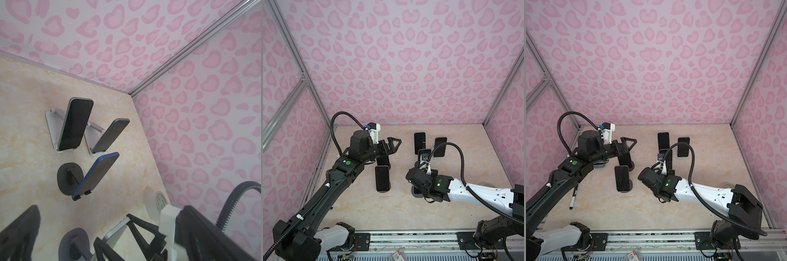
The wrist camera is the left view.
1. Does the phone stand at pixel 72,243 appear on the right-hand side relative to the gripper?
no
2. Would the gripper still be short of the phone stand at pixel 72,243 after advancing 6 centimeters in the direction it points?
yes
